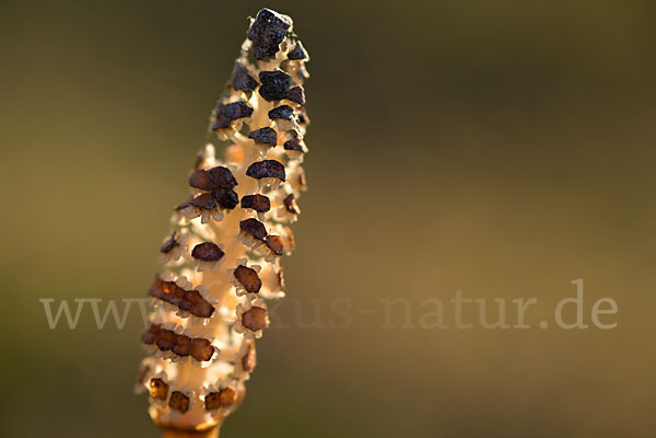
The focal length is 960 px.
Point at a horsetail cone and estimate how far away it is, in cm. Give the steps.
Pixel: (230, 235)
Opposite edges: (177, 429), (285, 15)
Apparent size = √((285 − 177)² + (429 − 15)²) = 428 px
Actual size ≈ 2.9 cm
Distance from the camera = focal length × actual size ÷ apparent size = 960 × 2.9 ÷ 428 = 6.5 cm
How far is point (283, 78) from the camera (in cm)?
6.4
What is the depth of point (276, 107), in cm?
6.4
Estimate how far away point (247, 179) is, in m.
0.065
